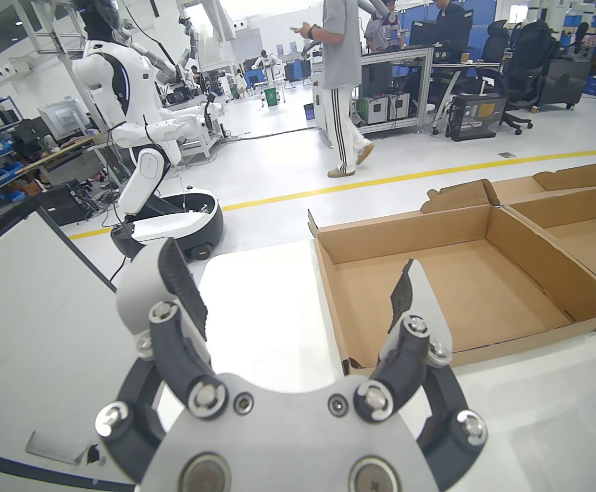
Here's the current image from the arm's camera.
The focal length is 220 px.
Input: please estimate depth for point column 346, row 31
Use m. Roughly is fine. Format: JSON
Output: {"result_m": 1.4}
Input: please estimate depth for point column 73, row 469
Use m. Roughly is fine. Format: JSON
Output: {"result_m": 0.3}
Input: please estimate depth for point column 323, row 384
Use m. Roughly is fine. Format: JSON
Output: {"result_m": 0.3}
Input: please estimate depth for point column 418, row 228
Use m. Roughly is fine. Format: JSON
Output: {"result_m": 0.4}
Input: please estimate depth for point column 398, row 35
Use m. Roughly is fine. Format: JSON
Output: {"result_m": 2.4}
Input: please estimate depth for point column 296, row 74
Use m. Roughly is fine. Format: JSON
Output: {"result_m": 5.7}
